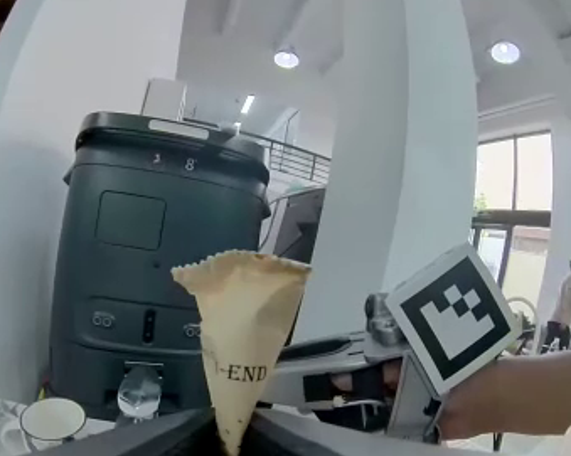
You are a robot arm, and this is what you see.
Prompt: cup visible? True or false?
Response: true

Prompt: camera to the dark grey machine at (164,253) distance pls
Answer in a sentence.
Response: The dark grey machine at (164,253) lies at roughly 547 millimetres from the camera.

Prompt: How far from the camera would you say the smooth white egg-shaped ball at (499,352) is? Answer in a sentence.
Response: No smooth white egg-shaped ball in view, so I can't say.

Prompt: Quick check: how far is point (278,251) from point (393,202)? Answer in a sentence.
Response: The 3D distance between point (278,251) and point (393,202) comes to 657 millimetres.

Prompt: Answer this for the image: point (421,421) closer to the camera than point (298,58)? True or false?
Response: true

